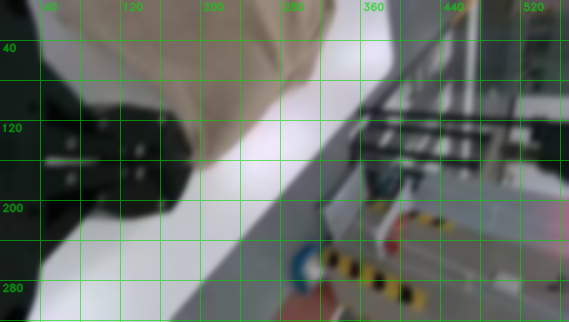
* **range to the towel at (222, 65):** 0.39 metres.
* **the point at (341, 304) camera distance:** 2.69 metres.
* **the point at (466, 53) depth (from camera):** 4.59 metres.
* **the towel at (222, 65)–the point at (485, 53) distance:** 6.74 metres.
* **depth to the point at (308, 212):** 2.12 metres.
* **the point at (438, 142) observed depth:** 4.27 metres.
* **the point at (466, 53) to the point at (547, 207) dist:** 3.32 metres.
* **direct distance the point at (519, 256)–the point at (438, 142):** 2.68 metres.
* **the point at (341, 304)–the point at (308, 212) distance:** 1.16 metres.
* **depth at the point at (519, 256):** 1.84 metres.
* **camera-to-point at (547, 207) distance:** 2.13 metres.
